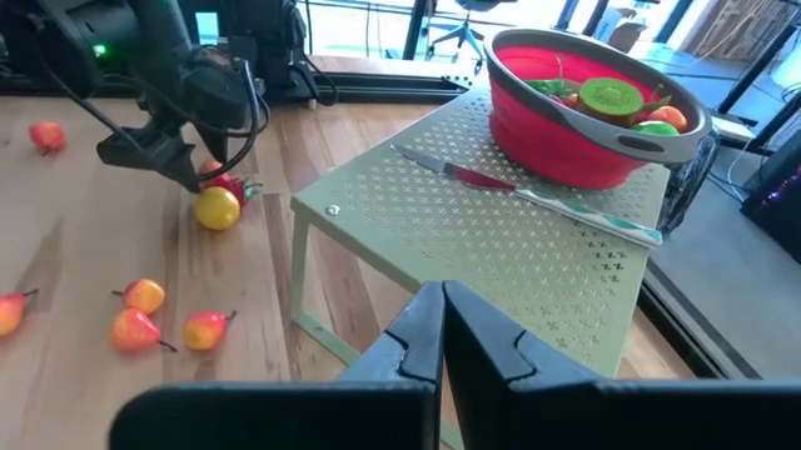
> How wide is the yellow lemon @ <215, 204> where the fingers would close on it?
The real-world width of the yellow lemon @ <215, 204> is close to 4.5 centimetres.
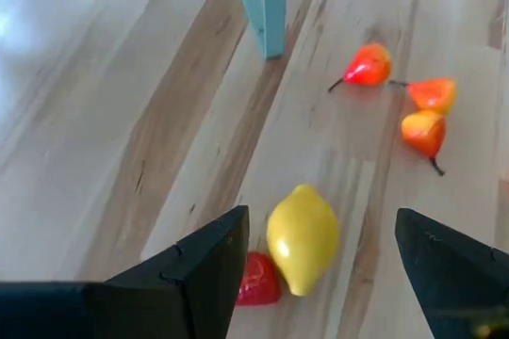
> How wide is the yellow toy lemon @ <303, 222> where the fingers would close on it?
The real-world width of the yellow toy lemon @ <303, 222> is close to 4.5 centimetres.
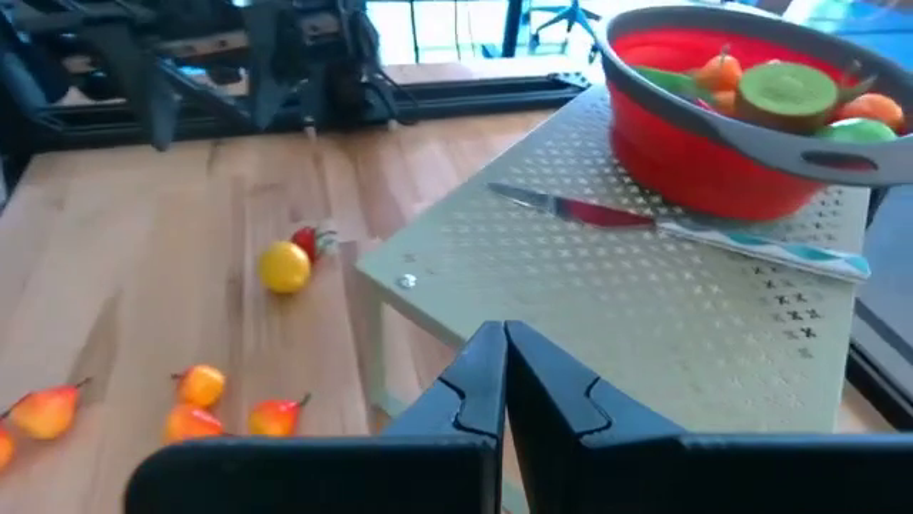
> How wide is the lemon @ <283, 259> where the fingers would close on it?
The real-world width of the lemon @ <283, 259> is close to 4.5 centimetres.
